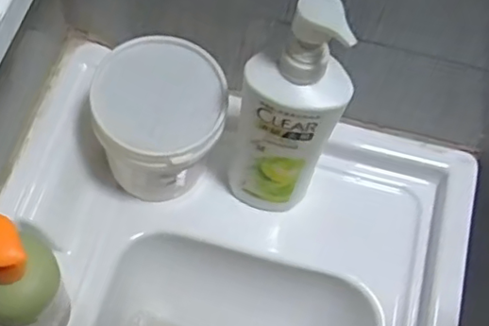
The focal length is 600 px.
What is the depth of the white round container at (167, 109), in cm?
60.7
